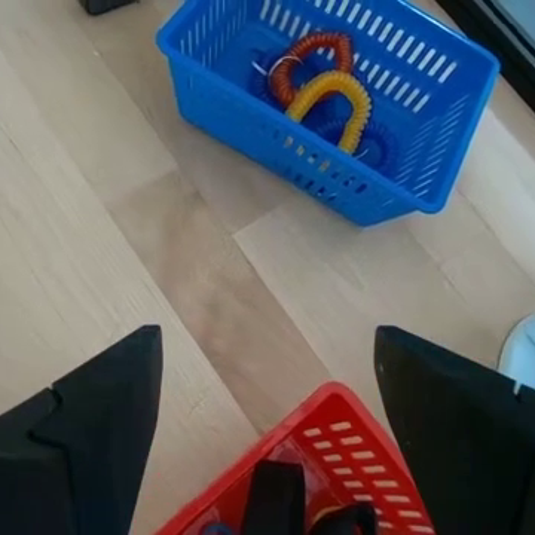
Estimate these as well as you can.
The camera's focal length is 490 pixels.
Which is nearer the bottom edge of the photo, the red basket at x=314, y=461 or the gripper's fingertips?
The red basket at x=314, y=461.
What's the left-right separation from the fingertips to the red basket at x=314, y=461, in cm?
Right 2.9 cm.
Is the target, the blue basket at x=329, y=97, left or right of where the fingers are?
Right.
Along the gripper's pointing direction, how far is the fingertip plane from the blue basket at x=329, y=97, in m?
Approx. 0.189 m.
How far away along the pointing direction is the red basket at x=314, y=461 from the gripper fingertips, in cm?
Approx. 8.2 cm.
